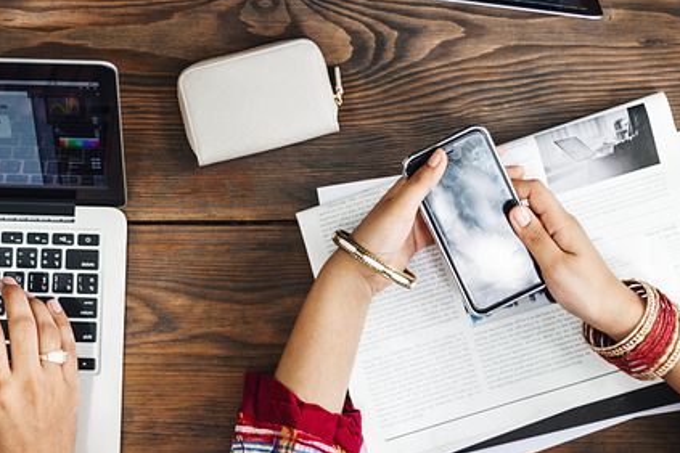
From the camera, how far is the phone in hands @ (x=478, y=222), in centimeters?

Estimated at 90.1 cm.

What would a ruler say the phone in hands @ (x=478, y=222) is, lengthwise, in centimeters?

Roughly 13.0 cm.

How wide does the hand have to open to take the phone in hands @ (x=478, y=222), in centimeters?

Looks like 6.8 cm.

